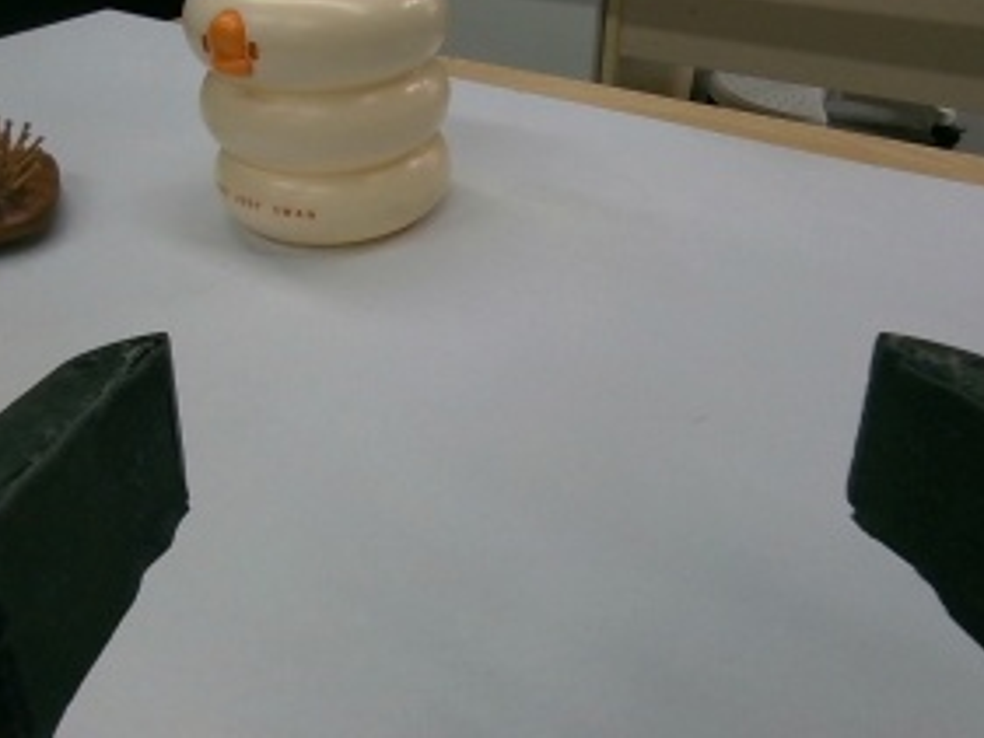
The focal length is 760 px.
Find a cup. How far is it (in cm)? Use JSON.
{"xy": [316, 26], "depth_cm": 25.9}
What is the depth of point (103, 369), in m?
0.081
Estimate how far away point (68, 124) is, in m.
0.437
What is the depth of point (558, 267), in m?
0.299
